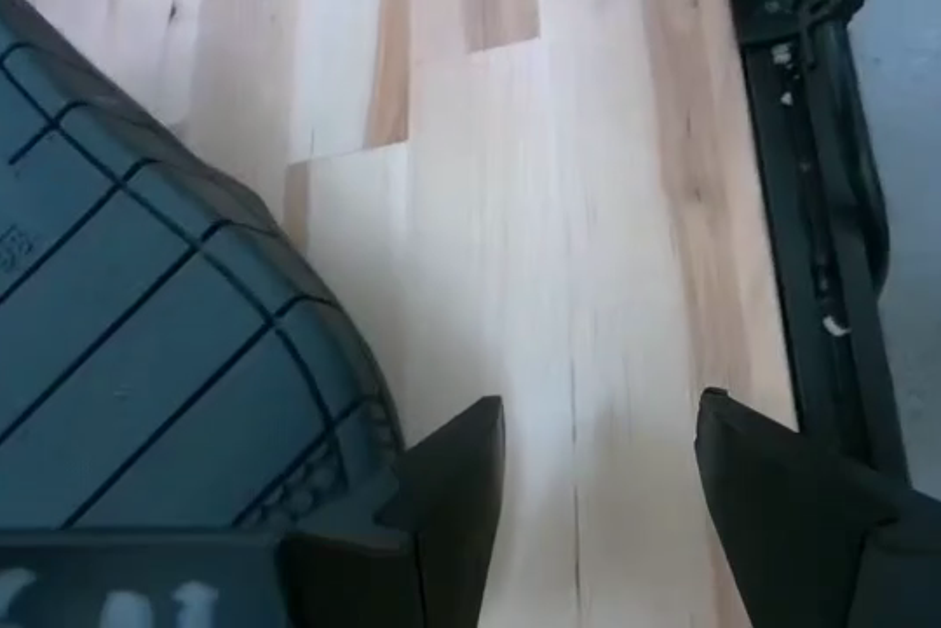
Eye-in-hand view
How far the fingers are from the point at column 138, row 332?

About 10.0 cm

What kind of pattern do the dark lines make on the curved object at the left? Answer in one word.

Grid

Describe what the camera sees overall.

Two dark gripper fingers reach in from the bottom of the view, above a pale wooden surface. On the left is a blue-grey object with a curved side and dark lines across it. A black rail-like strip runs down the right side, with a plain grey-blue area beyond it.

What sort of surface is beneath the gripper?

A light wooden surface

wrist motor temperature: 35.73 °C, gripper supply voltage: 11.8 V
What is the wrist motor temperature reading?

35.73 °C

